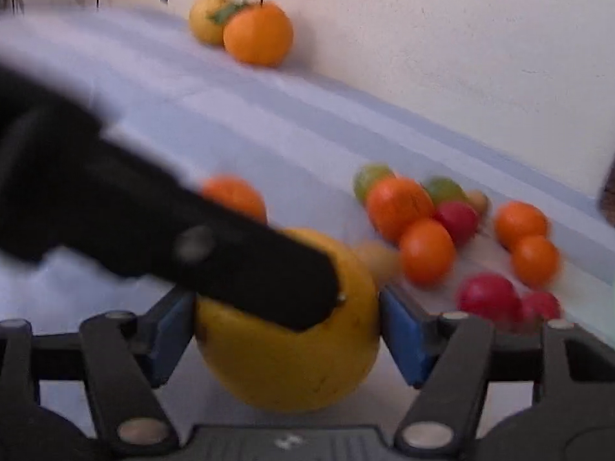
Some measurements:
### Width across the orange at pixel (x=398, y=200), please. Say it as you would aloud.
Thirty-five millimetres.

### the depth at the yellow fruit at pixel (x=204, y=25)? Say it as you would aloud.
Five hundred seventy-three millimetres.

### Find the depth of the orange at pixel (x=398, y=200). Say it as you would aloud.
Two hundred sixty-five millimetres.

